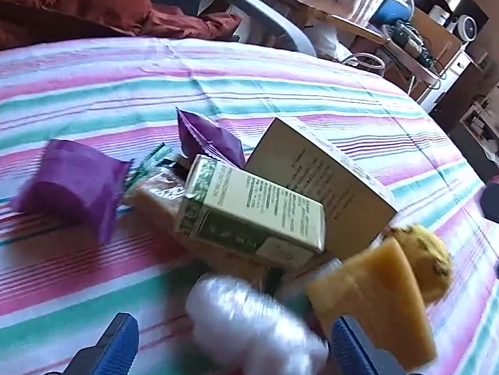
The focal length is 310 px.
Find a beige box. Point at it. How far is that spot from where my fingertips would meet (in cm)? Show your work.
Where the fingertips would meet: at (233, 313), depth: about 13.1 cm
Beige box: at (322, 177), depth: about 18.5 cm
Ahead = object depth - fingertip depth = 18.5 - 13.1 = 5.4 cm
Right of the fingertips: about 5.5 cm
Down from the fingertips: about -6.9 cm
Total distance = sqrt(ahead^2 + right^2 + down^2) = sqrt(5.4^2 + 5.5^2 + (-6.9)^2) = 10.3 cm
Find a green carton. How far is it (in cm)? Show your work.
Position in the image: (252, 212)
Edge pixels: (184, 191), (324, 244)
Apparent size = sqrt((324 - 184)^2 + (244 - 191)^2) = 150 px
Physical size: about 7.4 cm
Distance = focal length * physical size / apparent size = 310 * 7.4 / 150 = 15.3 cm
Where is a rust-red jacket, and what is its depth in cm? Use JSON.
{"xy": [33, 15], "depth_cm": 27.0}
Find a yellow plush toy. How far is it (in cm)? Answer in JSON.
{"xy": [433, 258], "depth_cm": 16.1}
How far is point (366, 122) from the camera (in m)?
0.379
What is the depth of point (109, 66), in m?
0.256
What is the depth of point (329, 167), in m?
0.182
